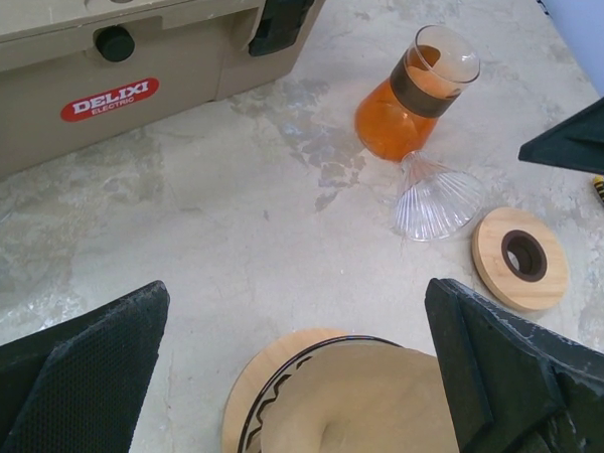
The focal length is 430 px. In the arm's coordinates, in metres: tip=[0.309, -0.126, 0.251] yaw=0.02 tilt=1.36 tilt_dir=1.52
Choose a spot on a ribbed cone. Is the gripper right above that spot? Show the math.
Ribbed cone: at (438, 205)
Where the gripper would land: (222, 380)
Offset right in the image ≈ 0.221 m
Offset up in the image ≈ 0.199 m
Image right, in the arm's axes = (cos(yaw), sin(yaw)) = (cos(0.02), sin(0.02)) = (1.000, 0.020)
Image up, in the arm's axes = (-sin(yaw), cos(yaw)) = (-0.020, 1.000)
Move = offset right × image right + offset up × image up = 0.221 × (1.000, 0.020) + 0.199 × (-0.020, 1.000) = (0.217, 0.203) m
Goal = tip + move = (0.309, -0.126) + (0.217, 0.203) = (0.526, 0.077) m
Distance to move = √(0.217² + 0.203²) = 0.297 m
Lined up (within 0.02 m)? 0.297 ≥ 0.02, so no
